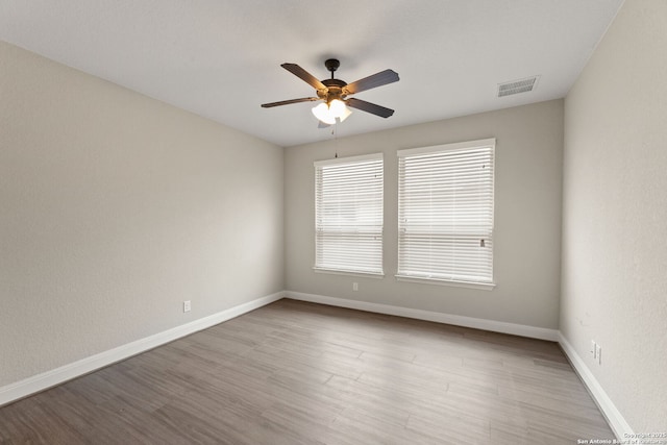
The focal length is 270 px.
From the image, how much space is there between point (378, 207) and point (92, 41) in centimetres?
343

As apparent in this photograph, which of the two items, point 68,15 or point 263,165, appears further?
point 263,165

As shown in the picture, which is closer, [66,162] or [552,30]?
[552,30]

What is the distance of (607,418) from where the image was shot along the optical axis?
1863mm

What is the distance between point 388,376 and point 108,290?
2751 mm

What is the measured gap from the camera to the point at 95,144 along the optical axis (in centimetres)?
255

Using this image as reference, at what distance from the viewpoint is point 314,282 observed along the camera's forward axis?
183 inches

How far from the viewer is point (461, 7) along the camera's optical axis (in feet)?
5.70

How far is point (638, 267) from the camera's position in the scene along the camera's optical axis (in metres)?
1.57

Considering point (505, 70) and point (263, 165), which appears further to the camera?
point (263, 165)

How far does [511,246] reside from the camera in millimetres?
3271

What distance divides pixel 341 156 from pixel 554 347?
3583 millimetres

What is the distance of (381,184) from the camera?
407 centimetres

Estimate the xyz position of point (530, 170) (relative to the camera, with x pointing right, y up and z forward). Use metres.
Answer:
(2.28, 0.60, 3.17)

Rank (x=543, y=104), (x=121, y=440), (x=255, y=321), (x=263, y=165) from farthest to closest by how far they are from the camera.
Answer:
1. (x=263, y=165)
2. (x=255, y=321)
3. (x=543, y=104)
4. (x=121, y=440)

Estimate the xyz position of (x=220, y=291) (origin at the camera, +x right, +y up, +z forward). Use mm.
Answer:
(-1548, -942, 3752)

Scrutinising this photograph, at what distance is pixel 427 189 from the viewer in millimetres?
3727

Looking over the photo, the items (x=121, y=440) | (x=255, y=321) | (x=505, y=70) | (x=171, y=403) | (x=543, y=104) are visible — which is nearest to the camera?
(x=121, y=440)

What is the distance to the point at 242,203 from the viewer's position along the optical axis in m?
4.10

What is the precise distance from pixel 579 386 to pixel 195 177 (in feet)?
14.4

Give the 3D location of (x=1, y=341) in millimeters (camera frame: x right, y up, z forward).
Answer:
(-2482, -888, 2049)

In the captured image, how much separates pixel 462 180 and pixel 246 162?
3.07m

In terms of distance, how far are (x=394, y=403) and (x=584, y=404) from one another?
1.40 meters
